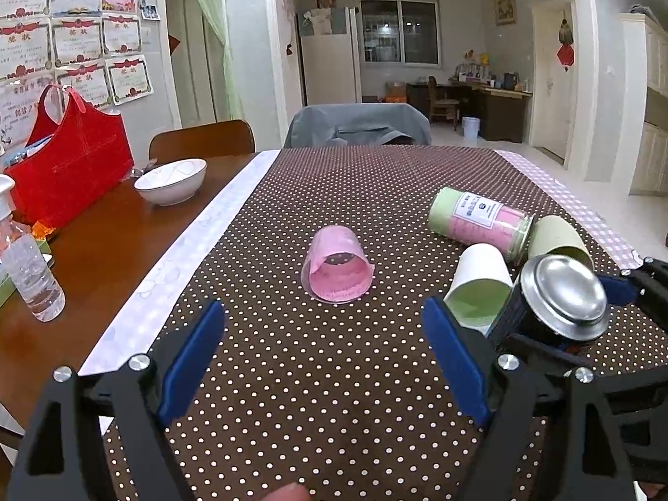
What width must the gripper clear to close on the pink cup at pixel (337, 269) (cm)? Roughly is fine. around 7 centimeters
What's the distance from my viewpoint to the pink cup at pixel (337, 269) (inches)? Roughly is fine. around 12 inches
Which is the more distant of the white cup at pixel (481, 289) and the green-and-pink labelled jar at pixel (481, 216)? the green-and-pink labelled jar
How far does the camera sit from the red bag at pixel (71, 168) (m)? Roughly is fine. around 0.57 meters
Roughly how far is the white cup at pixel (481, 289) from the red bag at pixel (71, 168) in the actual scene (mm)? around 891 millimeters
